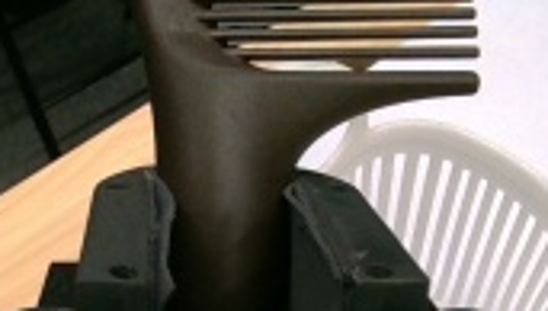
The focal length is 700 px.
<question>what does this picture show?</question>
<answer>a dark brown object with long thin prongs sits between the black jaws of a gripper, with a wooden surface and a white slatted object behind it.</answer>
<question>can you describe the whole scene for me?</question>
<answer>a black two-fingered gripper is at the bottom of the view, with a dark brown pronged object upright between its fingers. behind it there's a light wooden surface on the left and a white slatted thing that looks like a chair back on the right. the upper left corner is dark and the upper right is bright white.</answer>
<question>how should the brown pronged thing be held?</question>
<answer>grip it by the thick smooth part and keep pressure off the thin prongs.</answer>
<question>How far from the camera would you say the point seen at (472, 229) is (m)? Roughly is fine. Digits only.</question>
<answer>0.25</answer>
